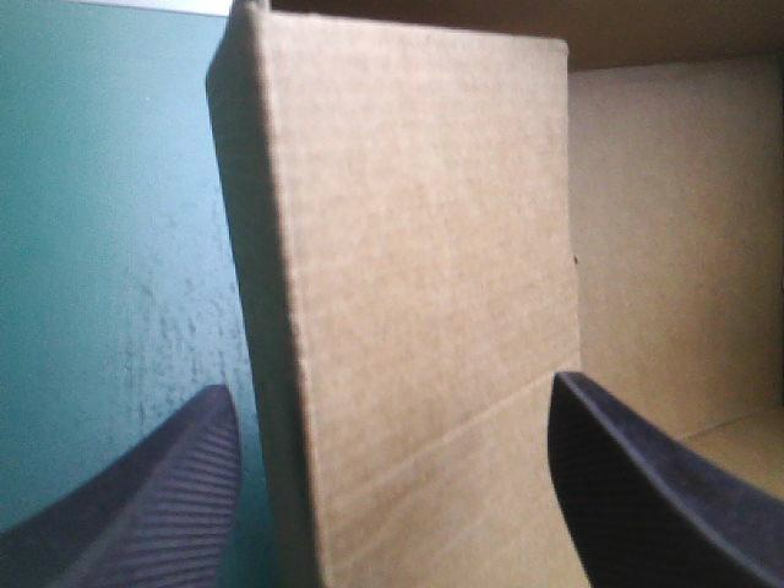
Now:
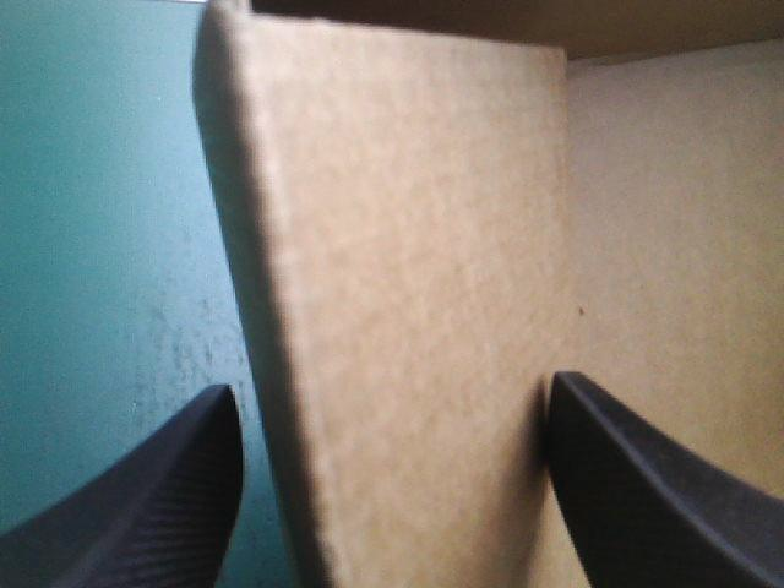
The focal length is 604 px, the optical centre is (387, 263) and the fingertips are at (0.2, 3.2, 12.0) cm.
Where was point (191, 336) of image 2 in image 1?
[176, 311]
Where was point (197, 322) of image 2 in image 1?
[182, 299]
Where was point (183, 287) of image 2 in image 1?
[168, 267]
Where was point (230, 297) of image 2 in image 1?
[212, 276]
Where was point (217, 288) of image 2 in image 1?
[199, 268]
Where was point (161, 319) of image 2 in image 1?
[148, 295]
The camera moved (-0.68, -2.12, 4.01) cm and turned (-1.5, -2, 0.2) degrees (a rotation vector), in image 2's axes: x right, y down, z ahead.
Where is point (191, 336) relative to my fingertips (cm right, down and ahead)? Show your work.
Same point in image 1: (176, 311)
Lens distortion: small
Without the rotation = (176, 311) rotated by (1.5, 2, -0.2) degrees = (200, 295)
Disparity in y = 295 - 336 = -41 px
Pixels from centre = 295 - 263 = 32 px
Depth = (focal length * move down - pixels from centre * move ahead) / disparity = (604 * (-2.12) - 32 * 4.01) / (-41) = (-1280.48 - 128.32) / (-41) = -1408.8 / (-41) = 34.4 cm
Right of the camera = (x - centre x) * depth / focal length = (191 - 387) * 34.4 / 604 = -11.2 cm
Down from the camera = (y - centre y) * depth / focal length = (336 - 263) * 34.4 / 604 = 4.2 cm
Offset = (right, down, depth) - fingertips = (-11.2, 4.2, 34.4) - (0.2, 3.2, 12.0) = (-11.4, 1.0, 22.4) cm
Would the fingertips close on that exact spot? no
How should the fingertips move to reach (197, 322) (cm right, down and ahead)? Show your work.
Same point in image 1: (182, 299)
Lens distortion: small
Without the rotation = (182, 299) rotated by (1.5, 2, -0.2) degrees = (206, 284)
Disparity in y = 284 - 322 = -38 px
Pixels from centre = 284 - 263 = 21 px
Depth = (focal length * move down - pixels from centre * move ahead) / disparity = (604 * (-2.12) - 21 * 4.01) / (-38) = (-1280.48 - 84.21) / (-38) = -1364.69 / (-38) = 35.9 cm
Right of the camera = (x - centre x) * depth / focal length = (197 - 387) * 35.9 / 604 = -11.3 cm
Down from the camera = (y - centre y) * depth / focal length = (322 - 263) * 35.9 / 604 = 3.5 cm
Offset = (right, down, depth) - fingertips = (-11.3, 3.5, 35.9) - (0.2, 3.2, 12.0) = (-11.5, 0.3, 23.9) cm
Would the fingertips close on that exact spot? no
